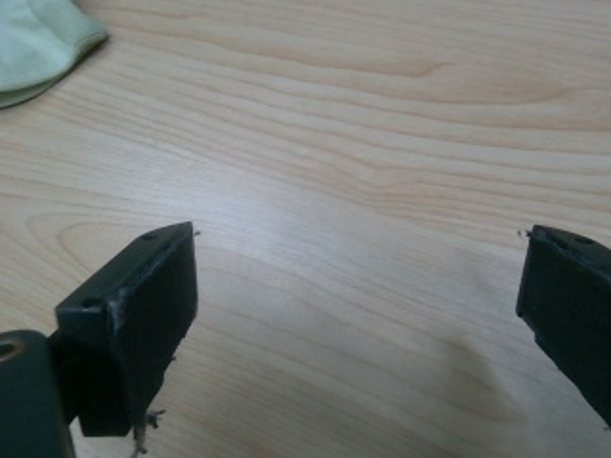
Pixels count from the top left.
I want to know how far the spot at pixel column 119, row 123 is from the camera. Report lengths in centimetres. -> 17.6 centimetres
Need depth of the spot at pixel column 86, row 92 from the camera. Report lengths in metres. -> 0.189 metres
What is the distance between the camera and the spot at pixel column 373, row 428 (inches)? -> 4.2 inches
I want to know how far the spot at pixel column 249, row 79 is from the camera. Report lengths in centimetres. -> 18.4 centimetres
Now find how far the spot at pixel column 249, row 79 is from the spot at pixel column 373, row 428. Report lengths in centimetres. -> 14.7 centimetres
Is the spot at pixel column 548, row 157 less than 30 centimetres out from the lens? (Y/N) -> Y
